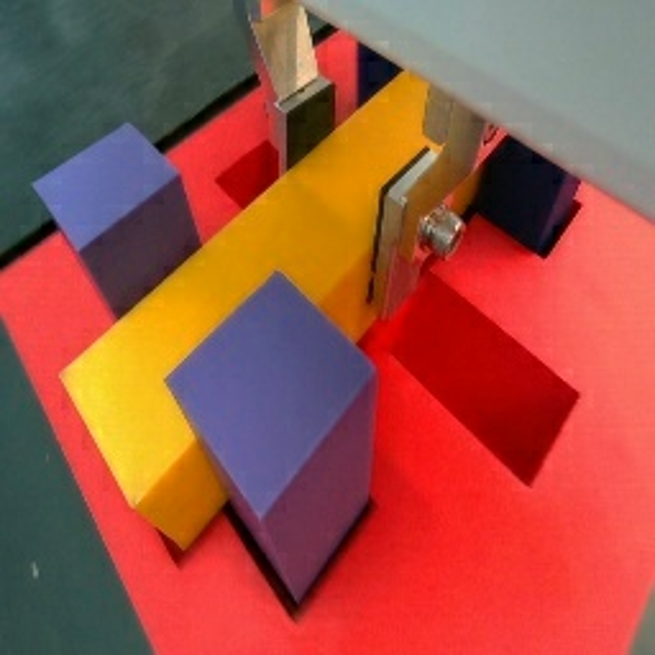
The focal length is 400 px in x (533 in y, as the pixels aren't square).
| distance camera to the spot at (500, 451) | 17.7 centimeters |
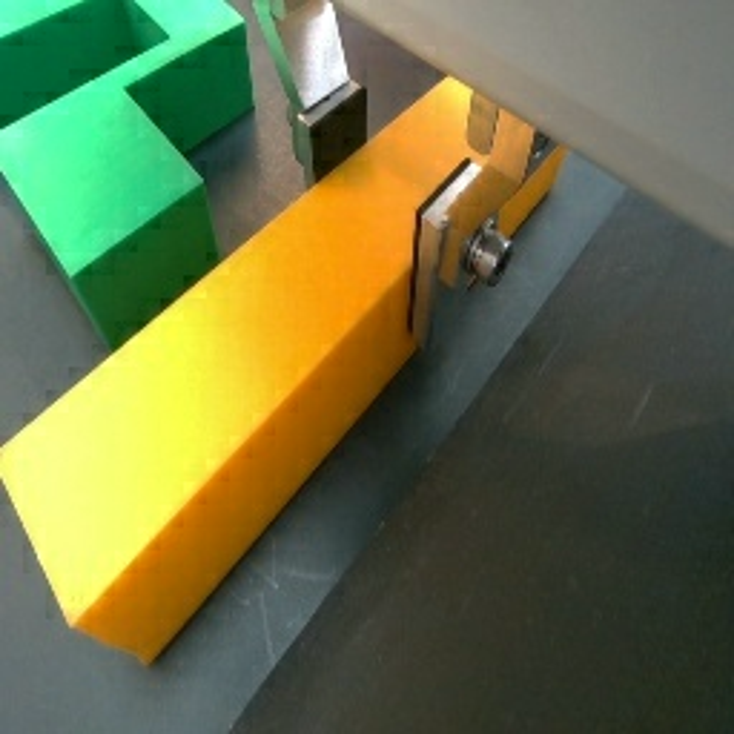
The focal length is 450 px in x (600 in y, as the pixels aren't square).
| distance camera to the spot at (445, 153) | 13.7 centimeters |
